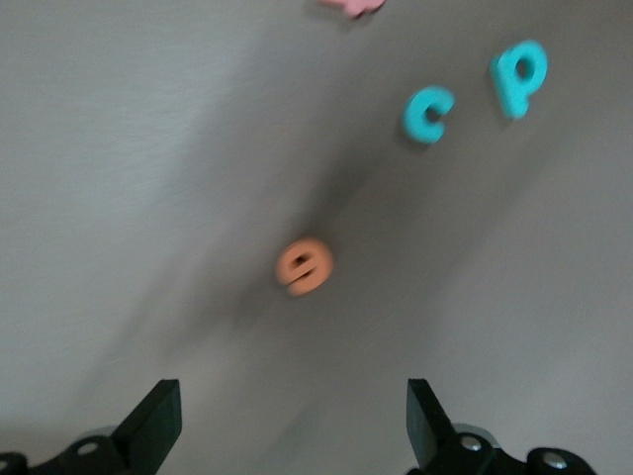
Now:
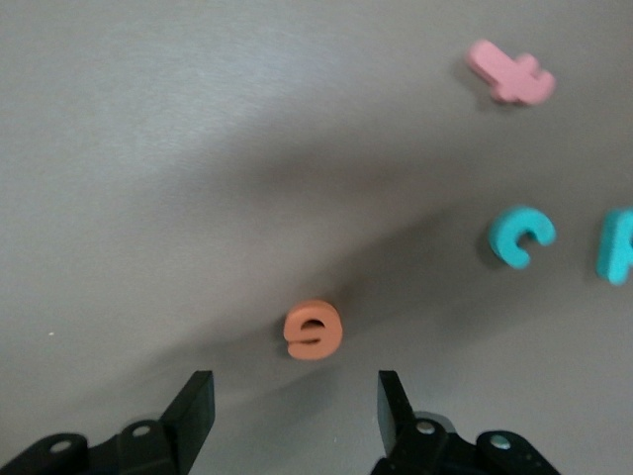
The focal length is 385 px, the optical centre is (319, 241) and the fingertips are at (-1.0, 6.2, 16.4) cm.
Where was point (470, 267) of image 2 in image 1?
[403, 161]
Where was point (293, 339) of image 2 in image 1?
[288, 280]
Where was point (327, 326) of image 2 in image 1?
[316, 255]
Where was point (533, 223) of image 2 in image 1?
[433, 98]
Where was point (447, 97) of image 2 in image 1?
[315, 35]
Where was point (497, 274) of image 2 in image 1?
[425, 154]
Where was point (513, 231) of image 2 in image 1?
[420, 113]
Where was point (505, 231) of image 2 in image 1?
[414, 117]
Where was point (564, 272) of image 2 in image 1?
[478, 126]
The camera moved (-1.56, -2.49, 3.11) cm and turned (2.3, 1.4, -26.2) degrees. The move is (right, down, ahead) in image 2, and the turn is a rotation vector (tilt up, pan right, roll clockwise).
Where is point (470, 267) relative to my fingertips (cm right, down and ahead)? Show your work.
Same point in image 1: (403, 161)
Lens distortion: small
Without the rotation = (403, 161) rotated by (-2.3, -1.4, 26.2) degrees = (416, 219)
Disparity in x = 416 − 470 = -54 px
Pixels from centre = 416 − 319 = 97 px
Depth = (focal length × move right − pixels from centre × move ahead) / disparity = (385 × (-1.56) − 97 × 3.11) / (-54) = (-600.6 − 301.67) / (-54) = -902.27 / (-54) = 16.7 cm
Right of the camera = (x − centre x) × depth / focal length = (470 − 319) × 16.7 / 385 = 6.5 cm
Down from the camera = (y − centre y) × depth / focal length = (267 − 241) × 16.7 / 385 = 1.1 cm
Offset = (right, down, depth) − fingertips = (6.5, 1.1, 16.7) − (-1.0, 6.2, 16.4) = (7.5, -5.1, 0.3) cm
Between the fingers? no
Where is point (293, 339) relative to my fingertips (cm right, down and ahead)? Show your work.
Same point in image 1: (288, 280)
Lens distortion: small
Without the rotation = (288, 280) rotated by (-2.3, -1.4, 26.2) degrees = (261, 275)
Disparity in y = 275 − 339 = -64 px
Pixels from centre = 275 − 241 = 34 px
Depth = (focal length × move down − pixels from centre × move ahead) / disparity = (385 × (-2.49) − 34 × 3.11) / (-64) = (-958.65 − 105.74) / (-64) = -1064.39 / (-64) = 16.6 cm
Right of the camera = (x − centre x) × depth / focal length = (293 − 319) × 16.6 / 385 = -1.1 cm
Down from the camera = (y − centre y) × depth / focal length = (339 − 241) × 16.6 / 385 = 4.2 cm
Offset = (right, down, depth) − fingertips = (-1.1, 4.2, 16.6) − (-1.0, 6.2, 16.4) = (-0.1, -2.0, 0.2) cm
Between the fingers? no
